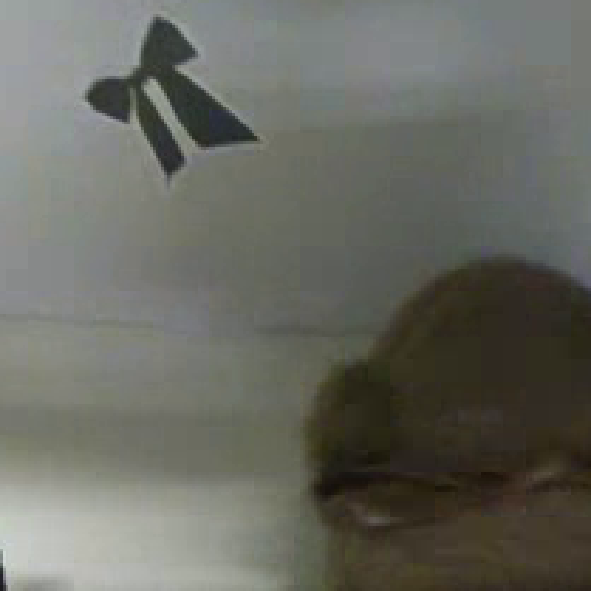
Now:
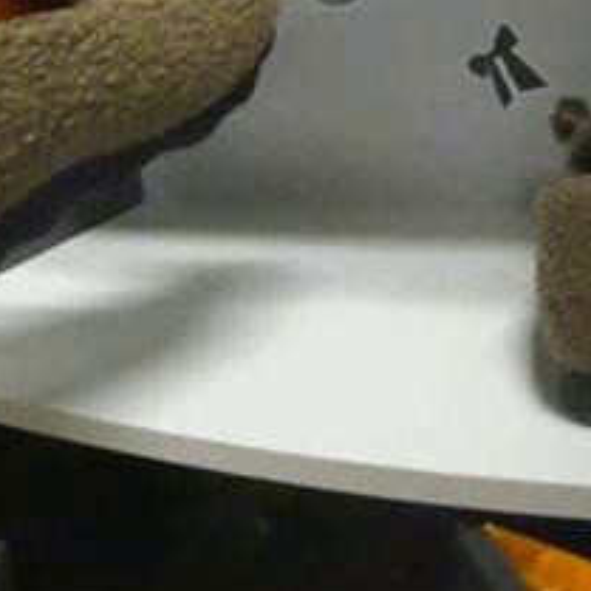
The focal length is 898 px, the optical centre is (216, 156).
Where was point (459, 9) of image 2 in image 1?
out of view
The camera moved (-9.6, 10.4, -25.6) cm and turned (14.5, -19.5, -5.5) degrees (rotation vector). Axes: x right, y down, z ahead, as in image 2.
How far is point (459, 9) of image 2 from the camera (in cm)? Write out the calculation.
Same point in image 1: out of view, so can't triangulate
Depth by eye ≈ 48.4 cm
